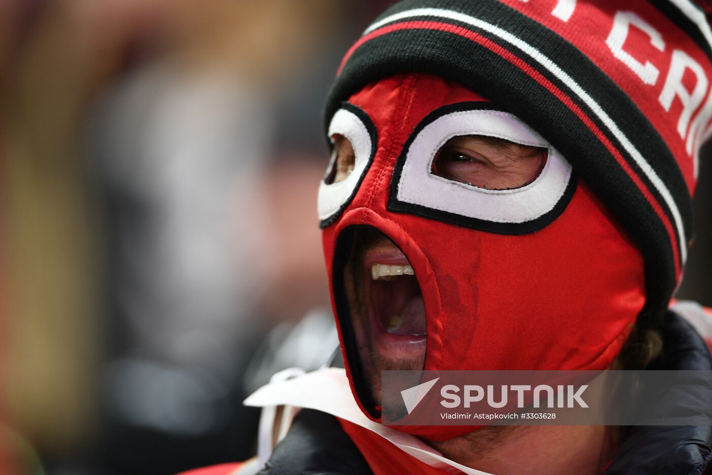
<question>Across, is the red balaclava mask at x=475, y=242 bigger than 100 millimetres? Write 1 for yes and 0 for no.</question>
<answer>1</answer>
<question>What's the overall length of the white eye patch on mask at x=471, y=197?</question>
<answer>111 millimetres</answer>
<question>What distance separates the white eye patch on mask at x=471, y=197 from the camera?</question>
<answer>617 millimetres</answer>
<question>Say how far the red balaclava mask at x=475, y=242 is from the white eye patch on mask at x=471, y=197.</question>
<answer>28 millimetres</answer>
